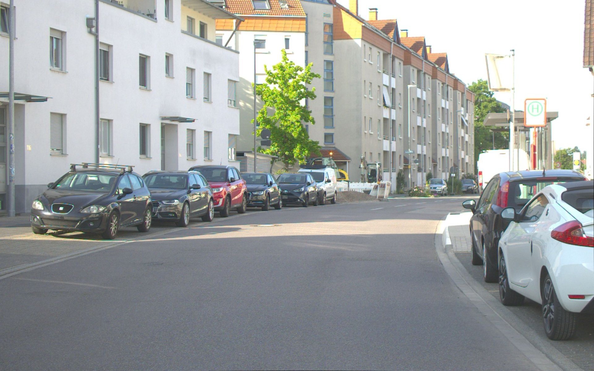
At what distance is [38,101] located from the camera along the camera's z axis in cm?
3308

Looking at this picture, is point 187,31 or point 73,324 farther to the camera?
point 187,31

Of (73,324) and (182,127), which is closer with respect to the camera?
(73,324)

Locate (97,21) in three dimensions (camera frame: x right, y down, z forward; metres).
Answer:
(-6.91, -5.57, 37.16)

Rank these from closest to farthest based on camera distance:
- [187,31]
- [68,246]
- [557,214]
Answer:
1. [557,214]
2. [68,246]
3. [187,31]

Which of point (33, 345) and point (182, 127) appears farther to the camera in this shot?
point (182, 127)

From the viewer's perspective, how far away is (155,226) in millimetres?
24889

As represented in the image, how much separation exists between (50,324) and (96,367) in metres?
2.27

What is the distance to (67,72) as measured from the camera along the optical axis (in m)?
35.0

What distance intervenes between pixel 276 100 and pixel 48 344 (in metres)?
65.3

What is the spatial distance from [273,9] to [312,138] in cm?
1054

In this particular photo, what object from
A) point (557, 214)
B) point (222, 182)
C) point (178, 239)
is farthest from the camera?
point (222, 182)

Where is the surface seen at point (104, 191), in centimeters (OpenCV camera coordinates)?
(-405, 20, 2260)

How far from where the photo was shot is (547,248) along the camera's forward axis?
961cm

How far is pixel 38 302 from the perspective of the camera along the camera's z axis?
11.8 m

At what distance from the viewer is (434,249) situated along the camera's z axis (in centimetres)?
1967

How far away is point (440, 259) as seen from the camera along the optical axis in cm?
1752

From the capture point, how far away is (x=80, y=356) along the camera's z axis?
8438 millimetres

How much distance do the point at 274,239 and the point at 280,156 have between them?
40837 mm

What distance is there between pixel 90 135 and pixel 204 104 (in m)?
12.2

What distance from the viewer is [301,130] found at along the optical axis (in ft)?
233

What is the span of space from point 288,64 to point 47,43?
39.8 metres

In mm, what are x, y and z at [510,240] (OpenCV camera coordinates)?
(2345, 635, 11552)
